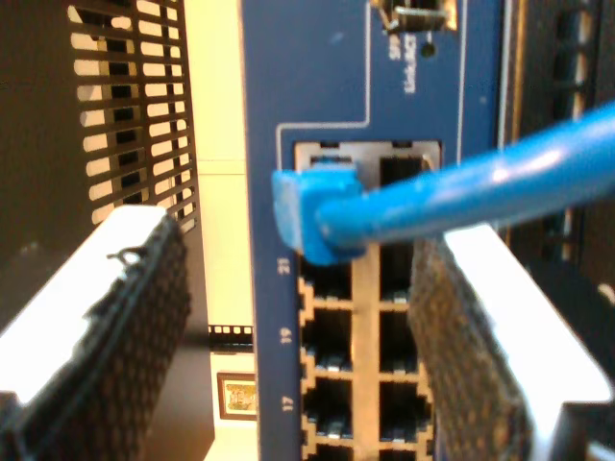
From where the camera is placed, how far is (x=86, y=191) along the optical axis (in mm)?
333

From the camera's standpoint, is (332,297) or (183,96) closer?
(332,297)

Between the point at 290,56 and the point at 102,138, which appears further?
the point at 102,138

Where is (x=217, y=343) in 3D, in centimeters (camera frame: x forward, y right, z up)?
(81.0, -13.4, -15.9)

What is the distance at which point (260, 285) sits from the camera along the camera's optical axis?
0.366 feet

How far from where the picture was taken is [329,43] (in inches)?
3.87

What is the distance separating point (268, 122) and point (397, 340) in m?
0.05

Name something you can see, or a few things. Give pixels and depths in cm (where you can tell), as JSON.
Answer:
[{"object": "blue cable", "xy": [461, 197]}, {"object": "blue network switch", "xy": [317, 67], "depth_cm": 10.0}]

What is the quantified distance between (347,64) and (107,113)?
0.29 meters

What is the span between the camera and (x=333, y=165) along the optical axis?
10.2 cm

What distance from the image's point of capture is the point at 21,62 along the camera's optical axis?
0.28 m

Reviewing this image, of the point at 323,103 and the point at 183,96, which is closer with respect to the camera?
the point at 323,103

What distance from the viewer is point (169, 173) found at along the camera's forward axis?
0.45m

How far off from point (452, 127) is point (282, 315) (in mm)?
47

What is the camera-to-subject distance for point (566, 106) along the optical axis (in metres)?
0.09

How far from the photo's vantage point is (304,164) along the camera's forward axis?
105 mm

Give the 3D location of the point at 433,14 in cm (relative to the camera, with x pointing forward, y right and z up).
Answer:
(9.4, 1.9, 3.4)

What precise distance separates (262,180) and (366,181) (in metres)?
0.02
